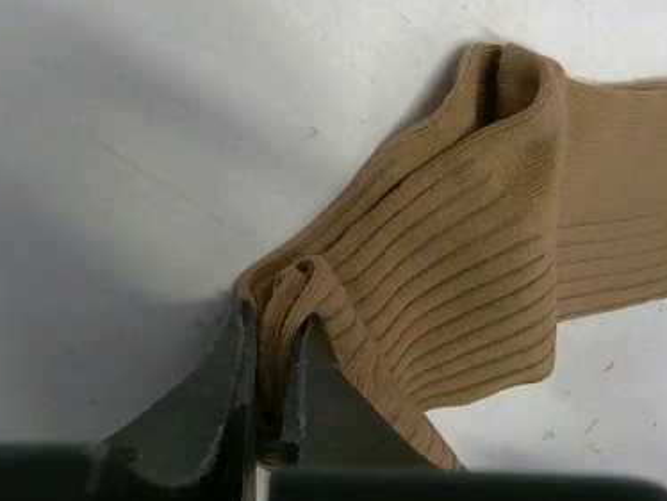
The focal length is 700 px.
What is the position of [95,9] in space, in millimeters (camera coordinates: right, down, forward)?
(-41, -41, 117)

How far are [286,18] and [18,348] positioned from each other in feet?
0.271

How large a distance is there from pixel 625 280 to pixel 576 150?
6.4 cm

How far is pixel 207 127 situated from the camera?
0.452 feet

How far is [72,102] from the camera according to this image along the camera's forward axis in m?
0.120

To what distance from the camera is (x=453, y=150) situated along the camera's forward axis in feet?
0.551

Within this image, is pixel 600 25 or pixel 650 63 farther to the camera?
pixel 650 63

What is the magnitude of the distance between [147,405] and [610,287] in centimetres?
16.5

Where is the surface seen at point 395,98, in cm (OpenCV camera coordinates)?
(1.4, -3.6, 16.5)

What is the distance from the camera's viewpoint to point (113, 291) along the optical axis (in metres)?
0.136

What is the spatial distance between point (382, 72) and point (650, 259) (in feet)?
0.461

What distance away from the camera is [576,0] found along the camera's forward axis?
0.195m

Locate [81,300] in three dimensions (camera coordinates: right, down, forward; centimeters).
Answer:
(-4.9, 1.0, 13.3)

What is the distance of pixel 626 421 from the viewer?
0.308 meters

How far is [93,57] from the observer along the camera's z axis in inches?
4.71

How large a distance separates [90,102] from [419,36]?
8.0cm

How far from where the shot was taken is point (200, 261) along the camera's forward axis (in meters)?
0.147

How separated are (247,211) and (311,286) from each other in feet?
0.071

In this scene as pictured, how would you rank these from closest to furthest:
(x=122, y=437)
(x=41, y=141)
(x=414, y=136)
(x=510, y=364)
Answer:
(x=122, y=437) < (x=41, y=141) < (x=414, y=136) < (x=510, y=364)

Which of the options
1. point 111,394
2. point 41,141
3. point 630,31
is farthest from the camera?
point 630,31

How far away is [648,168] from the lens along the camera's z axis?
0.750ft

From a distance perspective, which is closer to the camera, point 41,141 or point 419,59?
point 41,141

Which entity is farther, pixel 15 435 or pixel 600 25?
pixel 600 25
